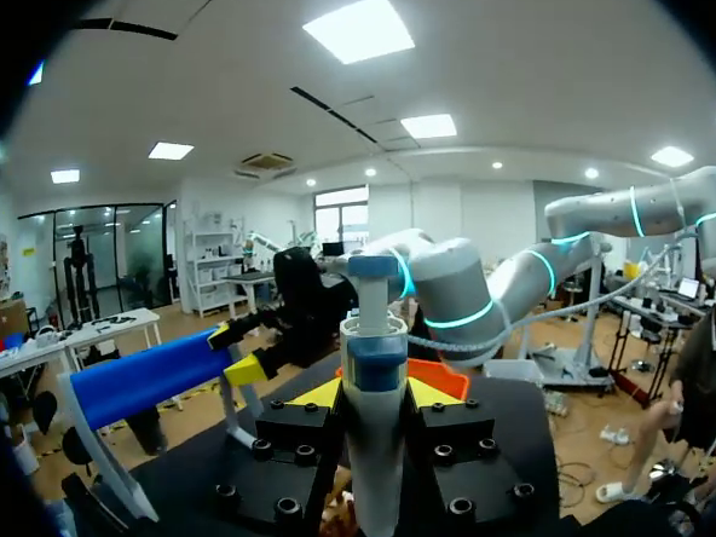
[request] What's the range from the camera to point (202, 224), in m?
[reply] 4.074 m.
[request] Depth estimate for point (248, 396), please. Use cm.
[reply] 34.4 cm.
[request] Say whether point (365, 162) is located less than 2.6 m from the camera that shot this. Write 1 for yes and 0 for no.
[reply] 0
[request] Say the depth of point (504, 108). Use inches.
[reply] 80.2 in.
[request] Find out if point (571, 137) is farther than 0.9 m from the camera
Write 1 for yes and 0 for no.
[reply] 1
